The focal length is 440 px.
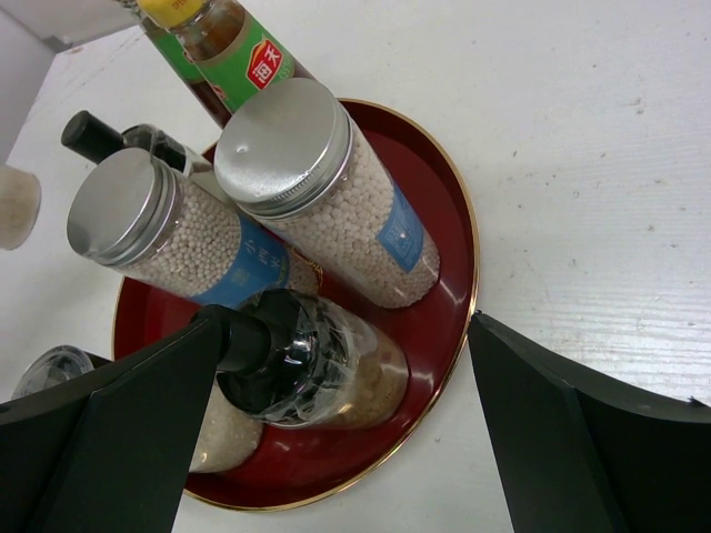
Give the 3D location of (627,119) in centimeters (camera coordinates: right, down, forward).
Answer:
(16.9, -9.4, 27.0)

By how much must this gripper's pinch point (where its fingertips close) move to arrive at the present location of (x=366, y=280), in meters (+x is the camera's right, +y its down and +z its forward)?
(0.010, -0.014, 0.088)

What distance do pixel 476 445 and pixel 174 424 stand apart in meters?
0.182

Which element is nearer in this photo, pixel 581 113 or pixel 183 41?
pixel 183 41

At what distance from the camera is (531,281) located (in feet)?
0.856

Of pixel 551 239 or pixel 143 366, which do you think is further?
pixel 551 239

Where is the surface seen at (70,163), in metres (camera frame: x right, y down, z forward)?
(-0.357, -0.133, 0.538)

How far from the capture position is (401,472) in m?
0.253

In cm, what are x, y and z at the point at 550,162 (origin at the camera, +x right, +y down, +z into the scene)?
(12.5, -7.0, 28.1)

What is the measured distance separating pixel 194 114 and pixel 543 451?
0.474 metres

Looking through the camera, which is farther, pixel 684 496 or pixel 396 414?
pixel 396 414

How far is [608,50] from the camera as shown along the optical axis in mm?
292

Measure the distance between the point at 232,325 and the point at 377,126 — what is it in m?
0.227

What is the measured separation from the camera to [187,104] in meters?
0.475

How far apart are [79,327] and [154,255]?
29.2 cm

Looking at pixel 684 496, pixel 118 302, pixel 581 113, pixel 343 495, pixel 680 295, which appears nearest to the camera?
pixel 684 496

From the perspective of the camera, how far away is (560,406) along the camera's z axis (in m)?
0.081

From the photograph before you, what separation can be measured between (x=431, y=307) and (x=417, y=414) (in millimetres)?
66

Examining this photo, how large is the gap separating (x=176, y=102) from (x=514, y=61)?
0.361 m

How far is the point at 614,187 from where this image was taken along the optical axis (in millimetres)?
260

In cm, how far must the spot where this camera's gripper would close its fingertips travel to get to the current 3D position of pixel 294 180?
5.5

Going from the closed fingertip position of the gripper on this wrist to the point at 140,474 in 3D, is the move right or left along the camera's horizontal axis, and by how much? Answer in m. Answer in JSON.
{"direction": "left", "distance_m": 0.043}

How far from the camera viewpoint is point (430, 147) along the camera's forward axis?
0.971 feet

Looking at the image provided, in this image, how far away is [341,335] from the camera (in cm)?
19.5

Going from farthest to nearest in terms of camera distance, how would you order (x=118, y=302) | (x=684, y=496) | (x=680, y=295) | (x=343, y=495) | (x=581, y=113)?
(x=118, y=302)
(x=581, y=113)
(x=343, y=495)
(x=680, y=295)
(x=684, y=496)

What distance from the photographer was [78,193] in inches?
8.42

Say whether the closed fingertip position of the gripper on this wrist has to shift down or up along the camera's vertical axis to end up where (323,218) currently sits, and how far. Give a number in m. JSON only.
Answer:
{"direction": "up", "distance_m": 0.040}
